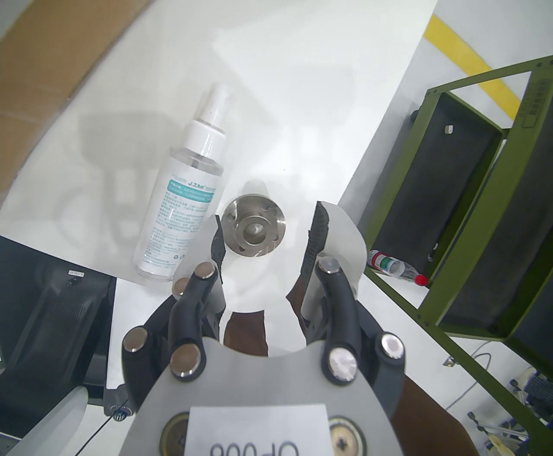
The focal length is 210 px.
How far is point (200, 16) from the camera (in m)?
0.13
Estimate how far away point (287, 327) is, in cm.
95.8
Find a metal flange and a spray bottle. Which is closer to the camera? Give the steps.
Metal flange: at (254, 231), depth ≈ 17.2 cm
Spray bottle: at (186, 208), depth ≈ 14.5 cm
Depths: 14.5 < 17.2
Closer to the camera: spray bottle
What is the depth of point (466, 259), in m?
0.44
